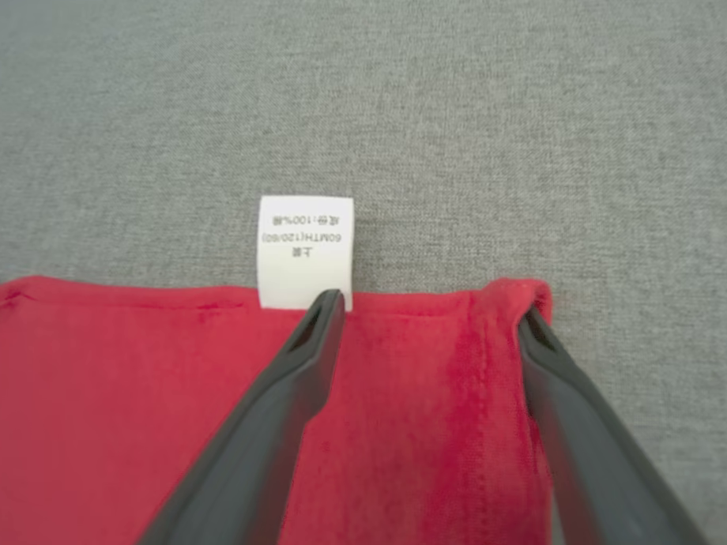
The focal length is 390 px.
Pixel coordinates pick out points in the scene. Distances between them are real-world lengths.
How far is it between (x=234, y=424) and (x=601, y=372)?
0.091 metres

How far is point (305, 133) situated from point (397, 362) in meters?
0.090

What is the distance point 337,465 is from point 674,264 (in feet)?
0.361

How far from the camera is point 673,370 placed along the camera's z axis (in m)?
0.096

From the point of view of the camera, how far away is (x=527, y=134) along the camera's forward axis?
12.7 cm

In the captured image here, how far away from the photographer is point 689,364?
0.095 metres

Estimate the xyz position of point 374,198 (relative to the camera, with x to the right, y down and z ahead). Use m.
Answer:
(0.004, -0.025, 0.131)

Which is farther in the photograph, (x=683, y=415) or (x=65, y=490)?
(x=65, y=490)

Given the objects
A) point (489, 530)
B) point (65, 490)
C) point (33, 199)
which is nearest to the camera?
point (489, 530)

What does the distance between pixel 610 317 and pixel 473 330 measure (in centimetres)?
4.0

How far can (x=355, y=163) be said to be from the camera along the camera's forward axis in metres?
0.137

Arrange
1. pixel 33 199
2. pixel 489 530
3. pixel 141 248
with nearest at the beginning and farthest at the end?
pixel 489 530, pixel 141 248, pixel 33 199

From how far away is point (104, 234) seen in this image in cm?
15.1

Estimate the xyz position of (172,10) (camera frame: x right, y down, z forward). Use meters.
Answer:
(-0.093, -0.128, 0.196)

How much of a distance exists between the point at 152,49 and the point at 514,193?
0.175 meters

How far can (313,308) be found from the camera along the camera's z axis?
100mm

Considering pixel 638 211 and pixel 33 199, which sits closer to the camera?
pixel 638 211

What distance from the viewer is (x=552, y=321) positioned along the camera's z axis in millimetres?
107

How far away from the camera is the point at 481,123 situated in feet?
0.434

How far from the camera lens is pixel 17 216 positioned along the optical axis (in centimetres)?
16.5

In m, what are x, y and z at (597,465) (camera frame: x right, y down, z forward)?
(0.037, 0.031, 0.058)

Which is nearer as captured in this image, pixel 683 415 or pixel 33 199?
pixel 683 415
